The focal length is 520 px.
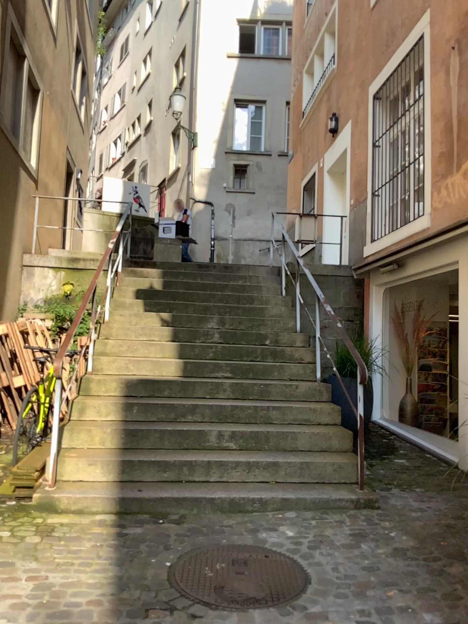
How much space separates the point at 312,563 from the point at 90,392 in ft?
8.85

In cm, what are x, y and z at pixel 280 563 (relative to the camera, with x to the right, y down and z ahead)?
(24, 136, 279)

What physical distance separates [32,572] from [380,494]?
97.3 inches

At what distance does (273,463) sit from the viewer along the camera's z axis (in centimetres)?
403

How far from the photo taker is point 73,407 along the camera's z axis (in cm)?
452

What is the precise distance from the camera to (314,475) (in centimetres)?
393

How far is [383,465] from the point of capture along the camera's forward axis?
4633mm

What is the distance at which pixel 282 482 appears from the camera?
388 centimetres

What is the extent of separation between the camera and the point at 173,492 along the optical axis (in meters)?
3.62

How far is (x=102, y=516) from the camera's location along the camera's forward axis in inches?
130

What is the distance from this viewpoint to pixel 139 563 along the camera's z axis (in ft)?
9.00

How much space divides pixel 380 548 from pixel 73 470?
2172 mm

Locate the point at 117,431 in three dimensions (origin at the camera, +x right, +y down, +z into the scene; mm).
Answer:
(-960, 987, 4211)

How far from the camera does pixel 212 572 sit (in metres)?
2.67

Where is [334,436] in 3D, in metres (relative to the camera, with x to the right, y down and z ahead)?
(0.83, 1.06, 4.36)
